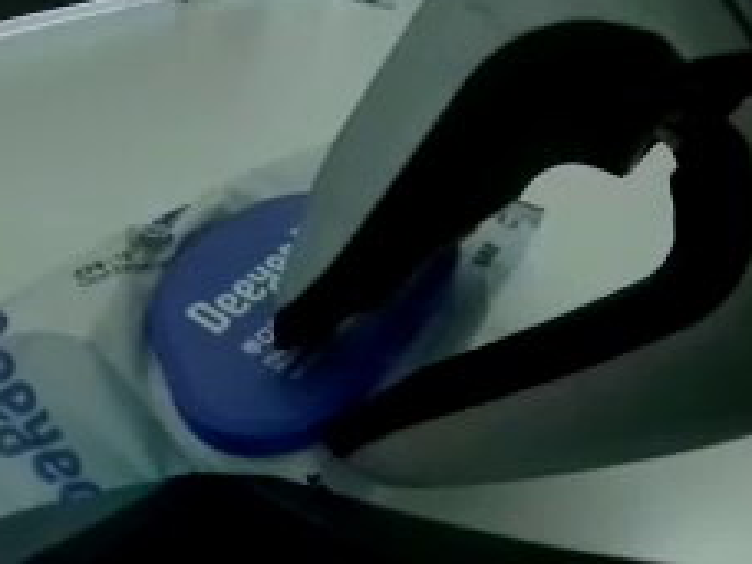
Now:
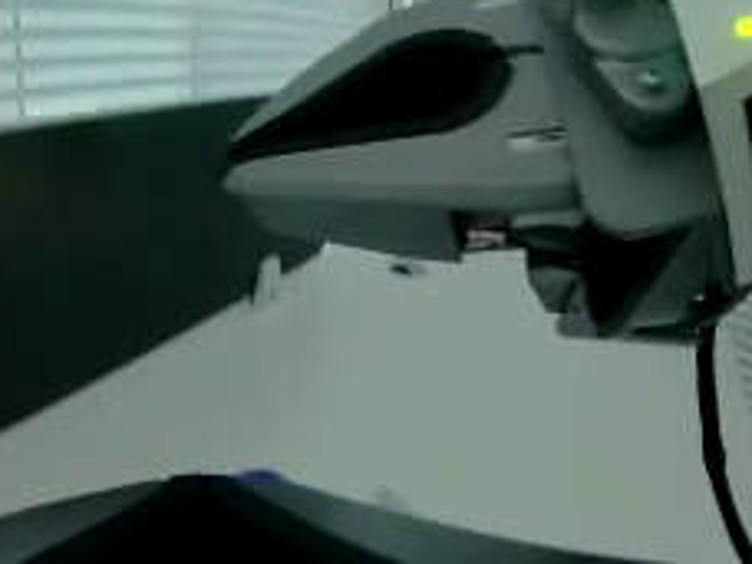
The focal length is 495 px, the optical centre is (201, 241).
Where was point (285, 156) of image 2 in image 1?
moved
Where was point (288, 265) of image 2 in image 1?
out of view
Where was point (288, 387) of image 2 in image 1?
[227, 55]
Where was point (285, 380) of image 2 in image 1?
[223, 50]
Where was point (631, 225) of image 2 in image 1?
moved
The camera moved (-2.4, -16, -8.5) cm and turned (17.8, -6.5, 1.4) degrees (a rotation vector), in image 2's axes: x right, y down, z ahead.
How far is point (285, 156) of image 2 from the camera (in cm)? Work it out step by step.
In image 1: it moved, so can't triangulate
Depth ≈ 13.6 cm
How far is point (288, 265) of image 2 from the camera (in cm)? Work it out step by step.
In image 1: out of view, so can't triangulate
Depth ≈ 62.3 cm
